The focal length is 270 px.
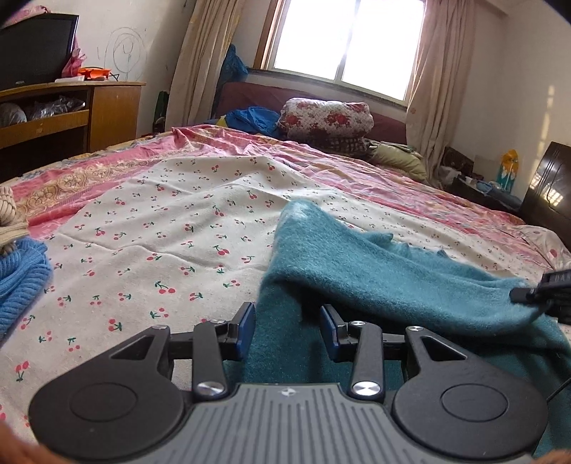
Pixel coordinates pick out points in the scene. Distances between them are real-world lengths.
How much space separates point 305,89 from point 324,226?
227.3 cm

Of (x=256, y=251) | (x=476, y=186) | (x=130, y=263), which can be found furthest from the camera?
(x=476, y=186)

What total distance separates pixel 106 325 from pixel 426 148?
7.622 feet

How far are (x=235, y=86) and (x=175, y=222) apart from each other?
2170mm

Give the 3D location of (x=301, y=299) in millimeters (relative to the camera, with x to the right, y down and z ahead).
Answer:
(10, 37, 187)

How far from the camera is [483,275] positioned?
1.118 ft

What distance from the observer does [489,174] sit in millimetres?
1738

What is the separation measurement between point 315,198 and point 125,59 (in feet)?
6.47

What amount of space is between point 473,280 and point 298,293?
28.4cm

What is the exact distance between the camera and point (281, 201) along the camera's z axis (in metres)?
0.42

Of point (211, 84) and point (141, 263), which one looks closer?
point (141, 263)

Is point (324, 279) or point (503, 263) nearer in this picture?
point (324, 279)

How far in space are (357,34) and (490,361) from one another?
8.956 feet

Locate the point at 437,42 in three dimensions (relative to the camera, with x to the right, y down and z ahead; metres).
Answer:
(1.317, -1.806, 1.518)

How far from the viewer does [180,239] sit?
0.27 meters

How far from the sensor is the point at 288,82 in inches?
80.90

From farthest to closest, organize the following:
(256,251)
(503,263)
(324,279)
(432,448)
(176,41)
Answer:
(176,41)
(503,263)
(256,251)
(324,279)
(432,448)

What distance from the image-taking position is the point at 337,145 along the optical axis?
1.65m

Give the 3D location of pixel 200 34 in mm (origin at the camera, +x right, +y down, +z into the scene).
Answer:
(-739, -1814, 1626)

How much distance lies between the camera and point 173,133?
908mm

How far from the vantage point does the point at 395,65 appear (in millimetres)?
1918

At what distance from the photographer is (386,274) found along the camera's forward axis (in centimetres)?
24.2

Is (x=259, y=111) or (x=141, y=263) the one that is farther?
(x=259, y=111)
